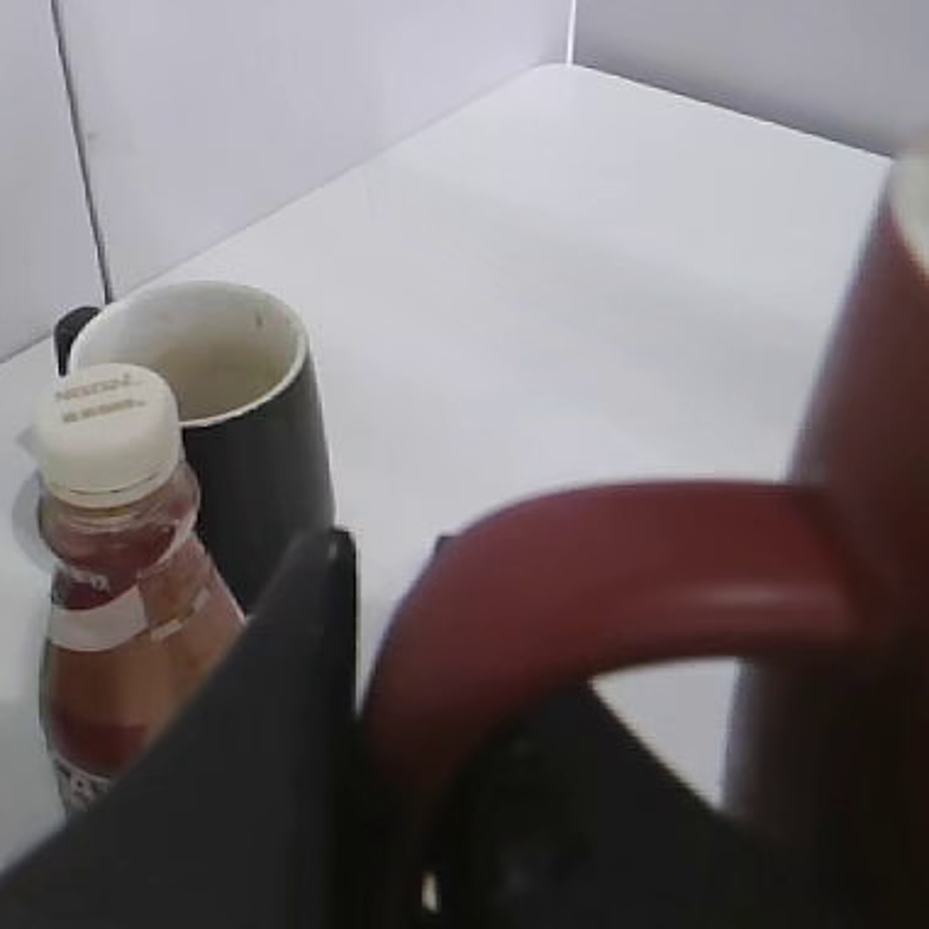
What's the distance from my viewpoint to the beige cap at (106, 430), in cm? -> about 26.6 cm
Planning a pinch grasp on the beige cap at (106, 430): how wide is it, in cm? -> about 3.1 cm
